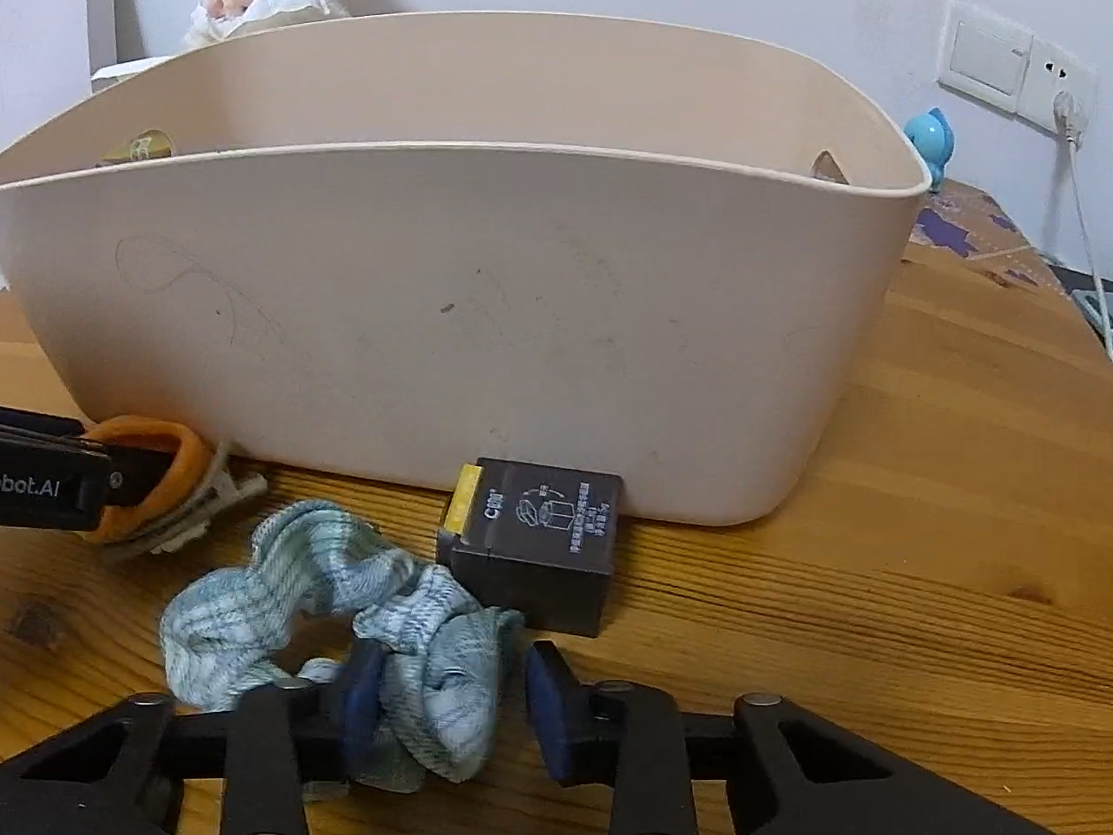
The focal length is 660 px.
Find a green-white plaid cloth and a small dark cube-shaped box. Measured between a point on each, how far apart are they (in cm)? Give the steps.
Green-white plaid cloth: at (317, 562), depth ~ 14.0 cm
Small dark cube-shaped box: at (529, 534), depth ~ 16.1 cm
Difference in the image plane ~ 4.8 cm
Depth difference = 16.1 - 14.0 = 2.1 cm
Straight-line distance = sqrt(difference in the image plane**2 + depth difference**2) = sqrt(4.8**2 + 2.1**2) = 5.2 cm
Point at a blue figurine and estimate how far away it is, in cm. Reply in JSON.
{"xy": [933, 137], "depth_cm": 35.8}
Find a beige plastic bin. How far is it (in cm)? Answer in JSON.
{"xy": [416, 245], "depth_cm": 12.7}
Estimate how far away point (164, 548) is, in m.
0.190
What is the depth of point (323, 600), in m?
0.139
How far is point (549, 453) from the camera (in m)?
0.172
